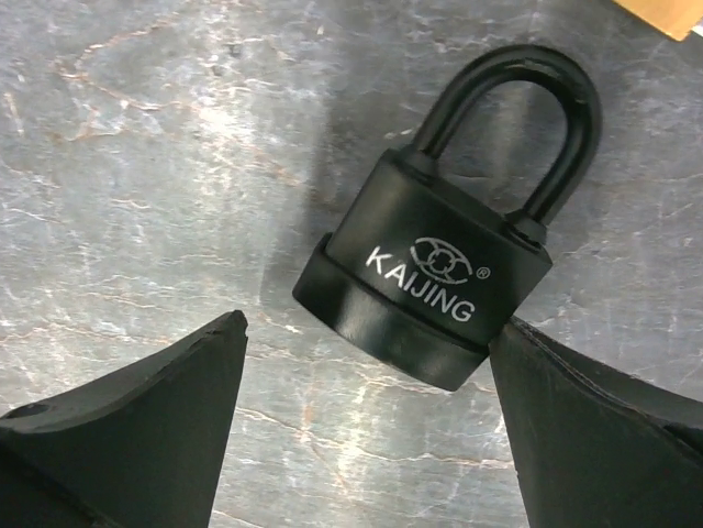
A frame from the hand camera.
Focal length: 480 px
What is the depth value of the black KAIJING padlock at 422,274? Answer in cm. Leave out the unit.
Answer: 11.9
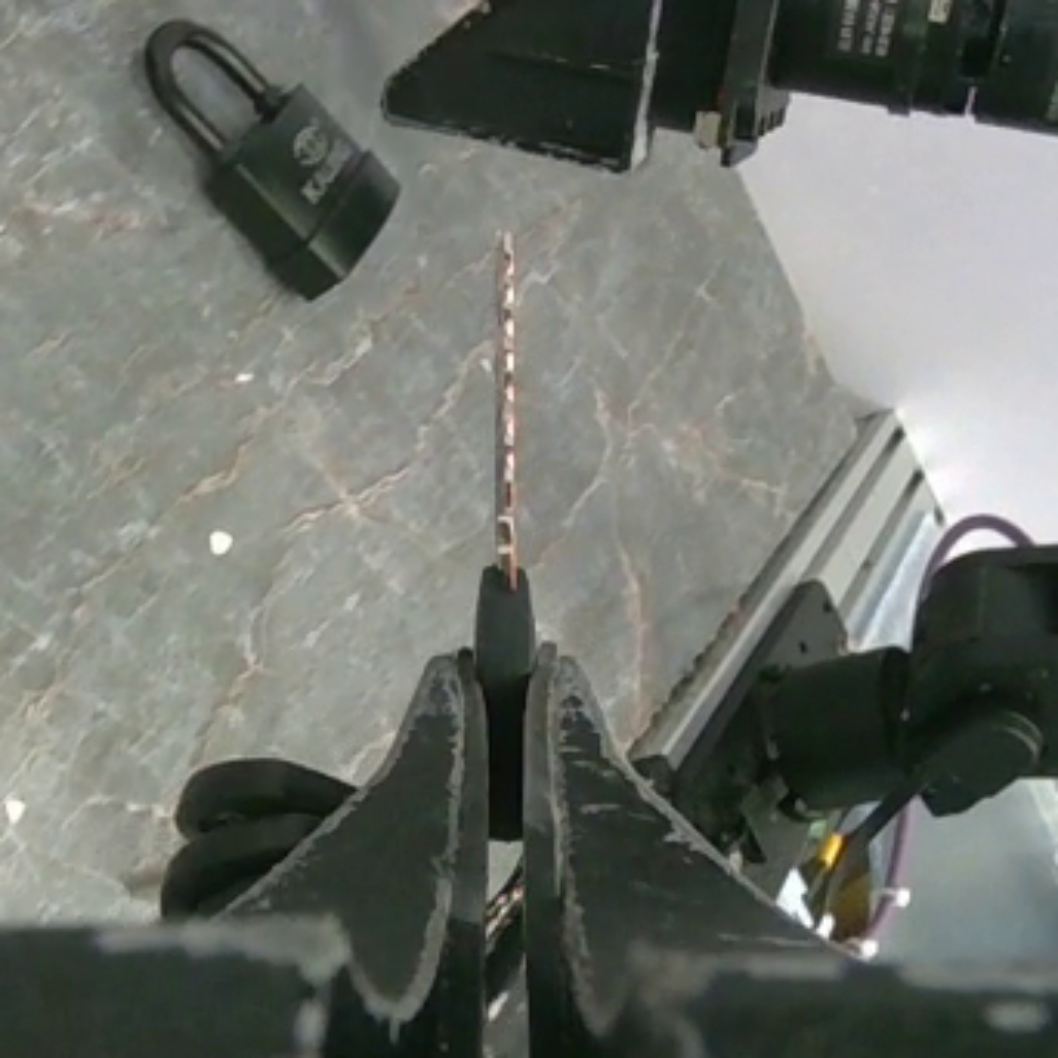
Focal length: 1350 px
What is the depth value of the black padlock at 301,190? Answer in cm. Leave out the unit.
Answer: 41.0
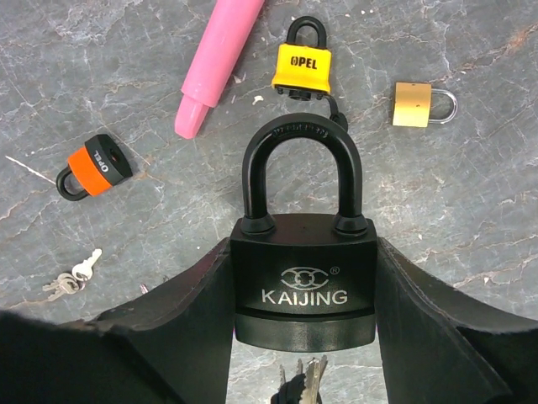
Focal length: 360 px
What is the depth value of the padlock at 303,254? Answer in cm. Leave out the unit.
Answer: 12.6
